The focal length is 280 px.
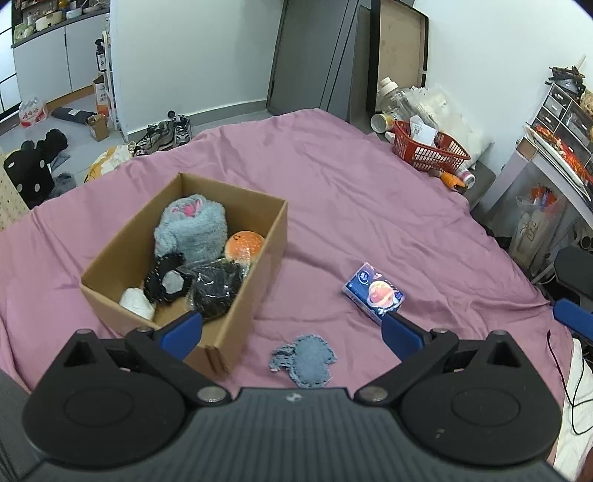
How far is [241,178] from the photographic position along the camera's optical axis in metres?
0.470

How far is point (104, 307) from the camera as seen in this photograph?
206 millimetres

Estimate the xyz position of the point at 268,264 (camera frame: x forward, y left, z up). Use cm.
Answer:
(29.8, 2.6, -1.9)

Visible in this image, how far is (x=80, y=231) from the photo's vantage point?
0.350m

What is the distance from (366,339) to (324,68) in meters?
1.365

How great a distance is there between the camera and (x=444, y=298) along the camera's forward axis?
33.9 cm

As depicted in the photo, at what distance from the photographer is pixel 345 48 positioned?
1.052 m

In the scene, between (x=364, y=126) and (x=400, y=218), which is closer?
(x=400, y=218)

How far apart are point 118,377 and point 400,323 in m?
0.110

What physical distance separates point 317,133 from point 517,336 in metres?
0.603

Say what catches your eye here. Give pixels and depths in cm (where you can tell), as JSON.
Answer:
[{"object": "orange bun toy", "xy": [244, 245], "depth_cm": 34.0}, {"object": "pink bedspread", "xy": [371, 207], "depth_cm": 47.8}, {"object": "cable", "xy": [565, 387]}, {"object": "cardboard box", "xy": [111, 260], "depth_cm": 24.6}, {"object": "white ball", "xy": [135, 302], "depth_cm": 26.3}, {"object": "blue tissue pack", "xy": [374, 293], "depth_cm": 32.9}]

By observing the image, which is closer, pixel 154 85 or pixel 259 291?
pixel 259 291

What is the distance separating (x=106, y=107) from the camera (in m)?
1.310

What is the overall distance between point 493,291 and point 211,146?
607 mm

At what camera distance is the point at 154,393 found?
0.054 meters

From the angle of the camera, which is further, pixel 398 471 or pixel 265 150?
pixel 265 150

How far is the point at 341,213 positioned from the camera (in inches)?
17.96

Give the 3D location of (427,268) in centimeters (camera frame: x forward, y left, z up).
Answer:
(40.2, -21.5, -3.5)
